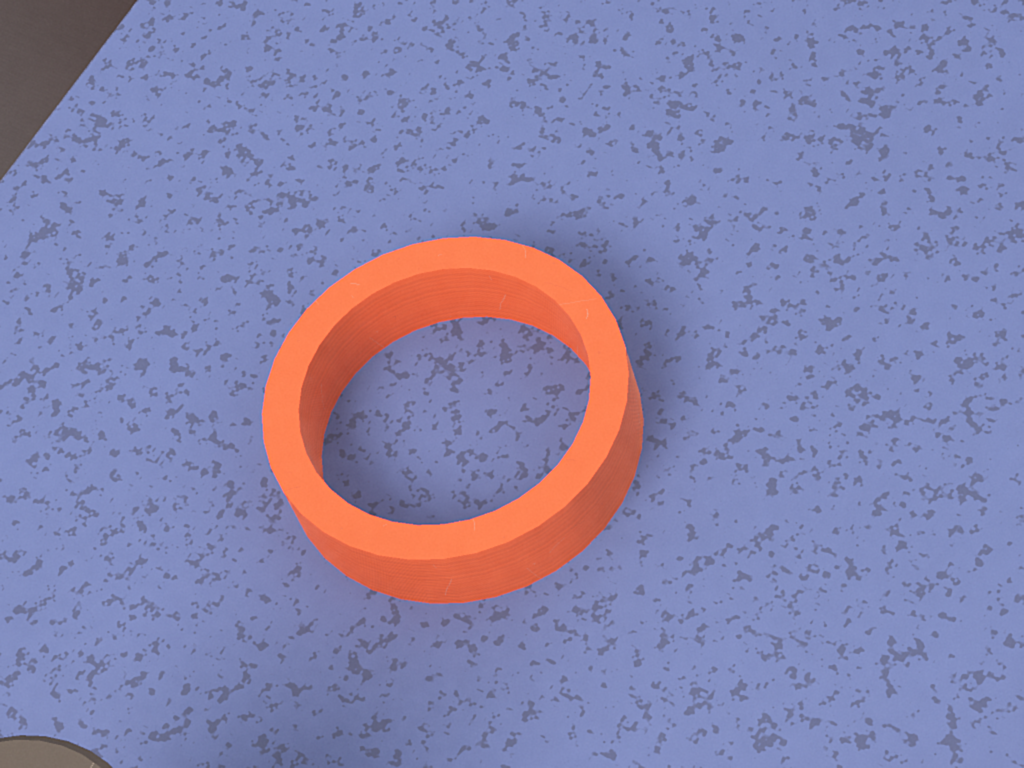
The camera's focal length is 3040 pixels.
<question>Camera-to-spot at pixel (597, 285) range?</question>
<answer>approx. 81.0 cm</answer>
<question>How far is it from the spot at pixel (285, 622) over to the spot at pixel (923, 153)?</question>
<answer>approx. 21.0 cm</answer>
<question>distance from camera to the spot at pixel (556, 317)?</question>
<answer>approx. 79.1 cm</answer>
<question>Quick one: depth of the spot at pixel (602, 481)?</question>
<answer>approx. 75.9 cm</answer>
